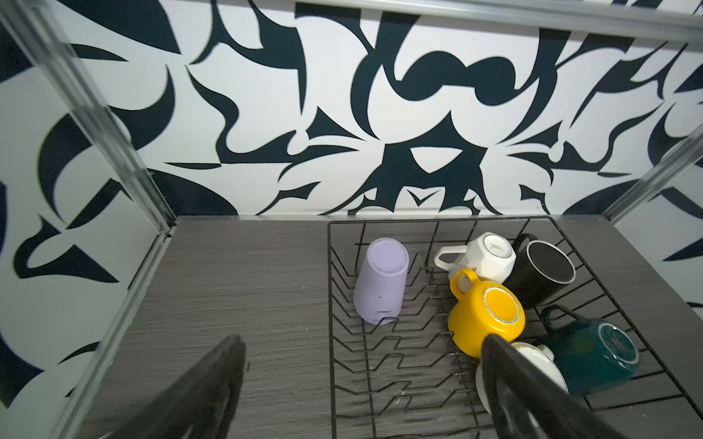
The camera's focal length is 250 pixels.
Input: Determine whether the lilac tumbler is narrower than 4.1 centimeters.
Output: no
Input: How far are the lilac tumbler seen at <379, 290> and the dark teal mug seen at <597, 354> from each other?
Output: The dark teal mug seen at <597, 354> lies at a distance from the lilac tumbler seen at <379, 290> of about 29.1 centimeters.
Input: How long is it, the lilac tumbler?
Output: Based on the photo, the length of the lilac tumbler is estimated at 14.5 centimeters.
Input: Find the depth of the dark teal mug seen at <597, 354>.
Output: The scene depth at the dark teal mug seen at <597, 354> is 32.0 centimeters.
